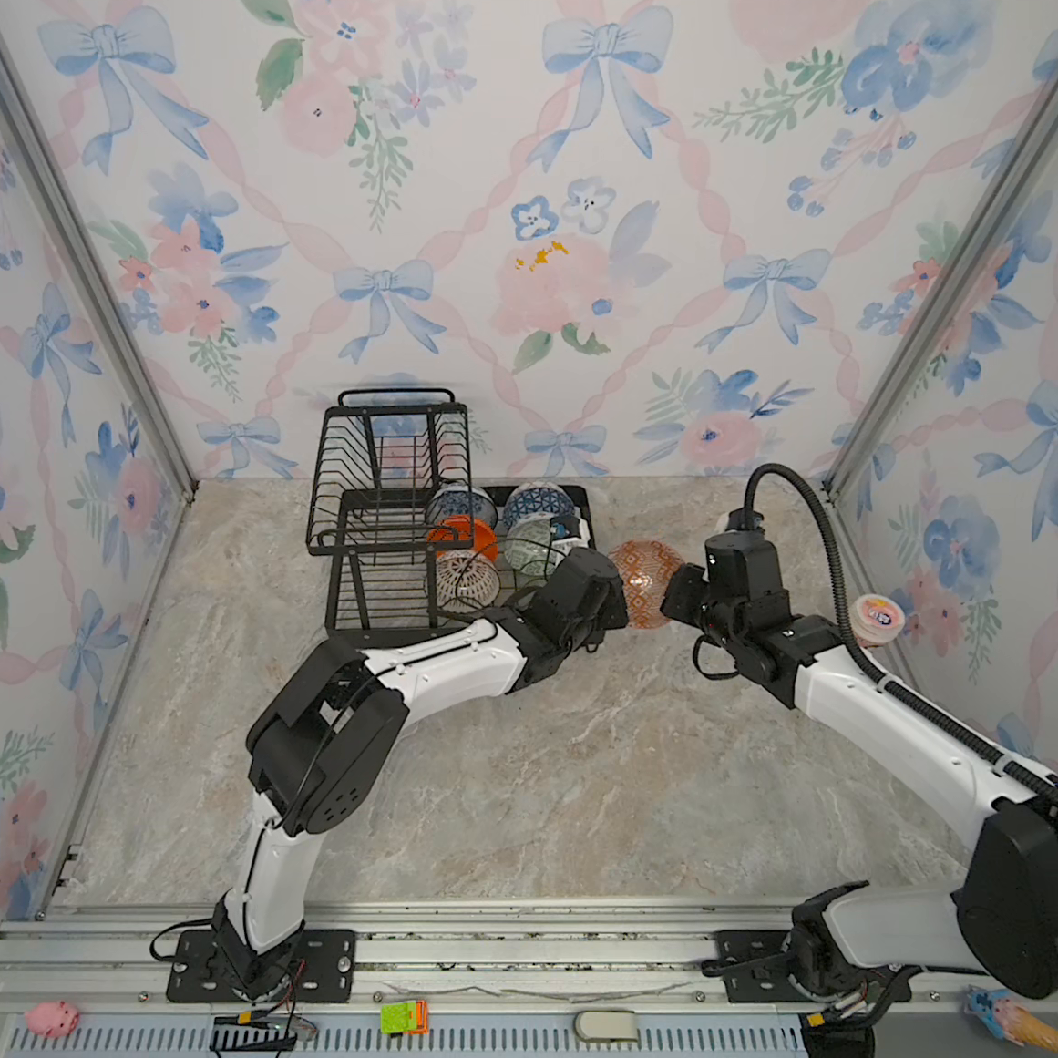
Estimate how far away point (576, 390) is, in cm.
111.3
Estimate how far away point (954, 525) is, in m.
0.968
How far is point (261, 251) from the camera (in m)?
0.937
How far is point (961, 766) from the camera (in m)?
0.470
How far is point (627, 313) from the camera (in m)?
1.007
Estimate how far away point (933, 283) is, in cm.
96.0
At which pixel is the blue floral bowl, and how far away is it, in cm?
(457, 499), 112.0 cm
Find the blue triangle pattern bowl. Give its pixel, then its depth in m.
(537, 497), 1.126 m
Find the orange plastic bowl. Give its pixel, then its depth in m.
(455, 534), 0.808 m
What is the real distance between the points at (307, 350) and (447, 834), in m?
0.734
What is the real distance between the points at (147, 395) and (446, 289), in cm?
50.8
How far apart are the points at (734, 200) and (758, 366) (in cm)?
27.5
